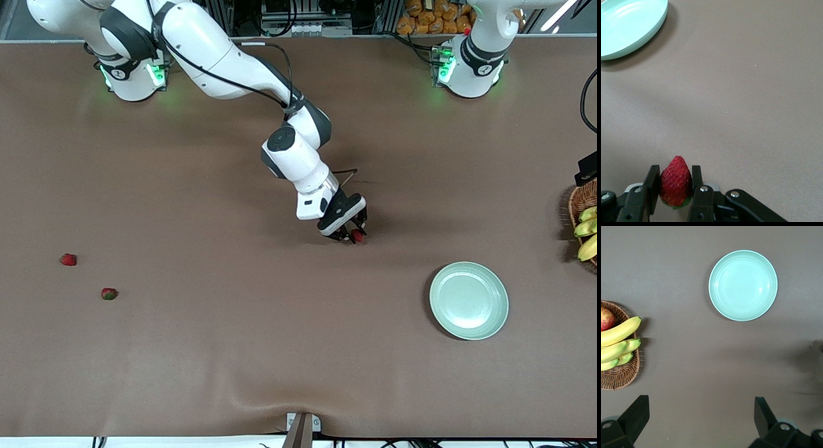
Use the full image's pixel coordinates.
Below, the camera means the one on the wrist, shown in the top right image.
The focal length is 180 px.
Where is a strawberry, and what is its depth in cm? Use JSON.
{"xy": [675, 181], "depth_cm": 13.8}
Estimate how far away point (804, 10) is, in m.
0.247
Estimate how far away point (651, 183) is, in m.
0.131
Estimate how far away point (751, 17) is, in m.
0.270
